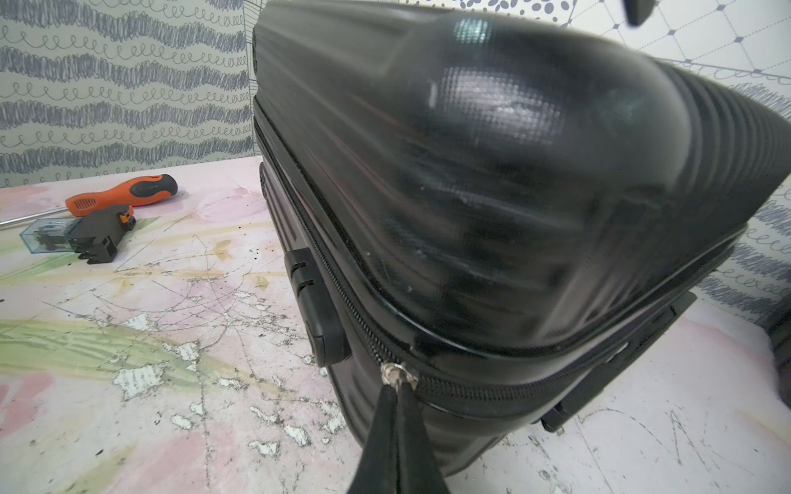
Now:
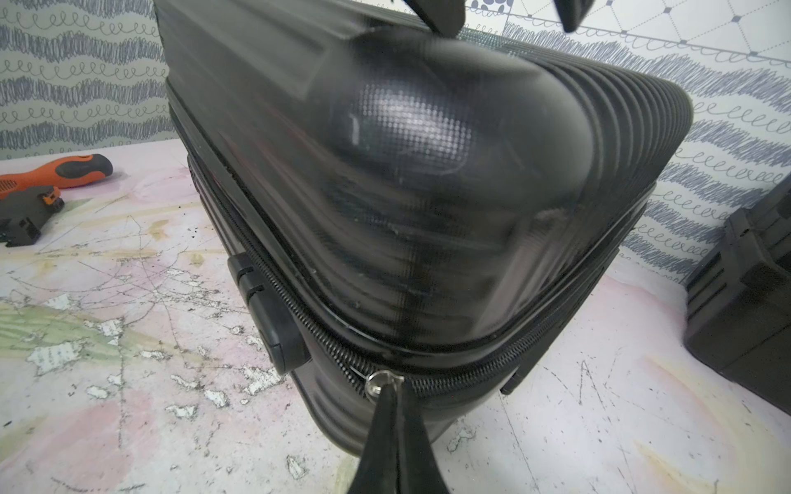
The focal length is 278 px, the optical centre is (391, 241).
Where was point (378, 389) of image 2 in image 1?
moved
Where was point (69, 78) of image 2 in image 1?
[141, 103]
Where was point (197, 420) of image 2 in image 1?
[281, 459]
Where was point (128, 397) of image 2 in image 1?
[211, 429]
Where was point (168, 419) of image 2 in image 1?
[252, 457]
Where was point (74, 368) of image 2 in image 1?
[157, 394]
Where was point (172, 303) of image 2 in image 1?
[243, 327]
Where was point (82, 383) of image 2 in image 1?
[166, 411]
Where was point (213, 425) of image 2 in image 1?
[297, 466]
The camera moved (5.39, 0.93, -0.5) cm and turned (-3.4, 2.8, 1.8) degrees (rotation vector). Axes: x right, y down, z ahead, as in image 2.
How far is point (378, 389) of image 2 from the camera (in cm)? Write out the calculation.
Match in image 1: it moved, so can't triangulate
Depth ~ 9.4 cm
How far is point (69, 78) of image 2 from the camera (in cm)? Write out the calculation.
Match in image 1: (141, 103)
Lens distortion: small, but non-square pixels can throw off triangulation
Depth ~ 40.2 cm
